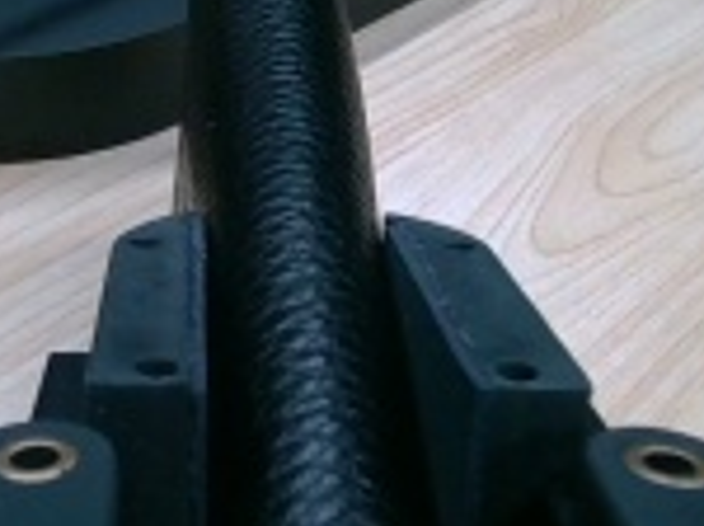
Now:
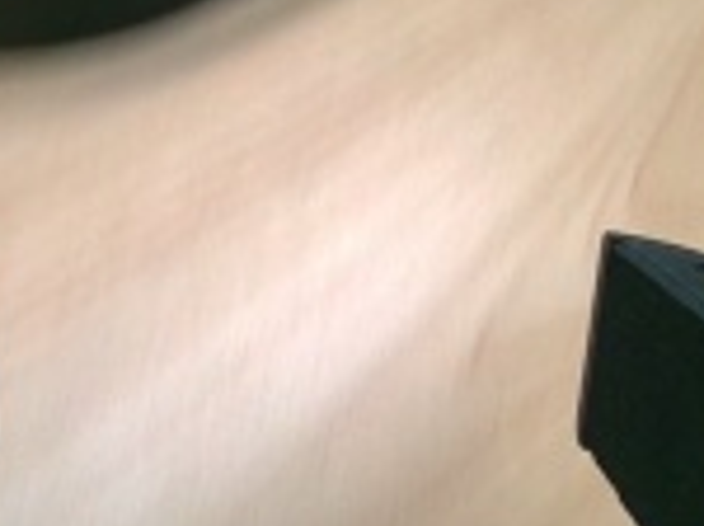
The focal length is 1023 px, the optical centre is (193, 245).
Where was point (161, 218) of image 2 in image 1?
hidden
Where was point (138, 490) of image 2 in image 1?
hidden
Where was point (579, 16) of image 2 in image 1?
[485, 114]
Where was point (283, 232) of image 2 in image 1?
hidden
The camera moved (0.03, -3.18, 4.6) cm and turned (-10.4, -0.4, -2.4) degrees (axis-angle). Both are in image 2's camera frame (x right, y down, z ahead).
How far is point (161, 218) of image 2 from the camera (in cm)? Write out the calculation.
Same point in image 1: hidden, so can't triangulate
Depth ≈ 18.1 cm
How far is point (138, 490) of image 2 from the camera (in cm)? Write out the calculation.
Same point in image 1: hidden, so can't triangulate
Depth ≈ 14.9 cm
